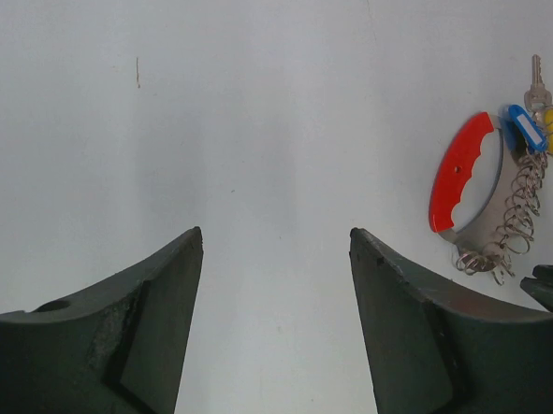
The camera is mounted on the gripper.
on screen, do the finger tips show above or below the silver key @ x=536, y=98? below
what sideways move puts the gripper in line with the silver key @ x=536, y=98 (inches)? right 9.6
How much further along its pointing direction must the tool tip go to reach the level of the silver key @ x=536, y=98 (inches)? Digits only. 8.0
